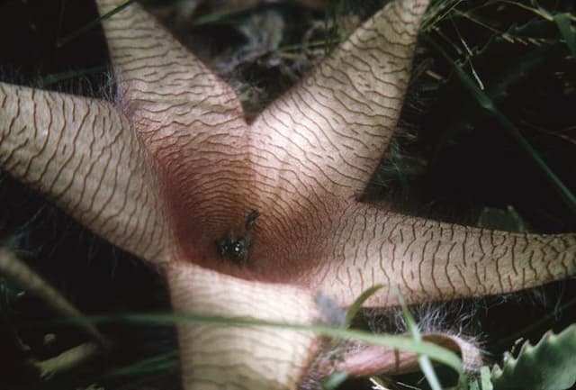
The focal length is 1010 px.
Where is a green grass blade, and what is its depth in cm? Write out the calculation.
Pixel: (321, 331)
Edge pixels: (62, 320), (458, 359)
Size in the image = √((458 - 62)² + (359 - 320)²) = 398 px
Physical size ≈ 14.0 cm
Distance from the camera = focal length × physical size / size in the image = 1010 × 14.0 / 398 = 35.5 cm
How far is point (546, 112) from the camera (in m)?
0.50
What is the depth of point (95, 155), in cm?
39.5
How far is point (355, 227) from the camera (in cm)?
43.5
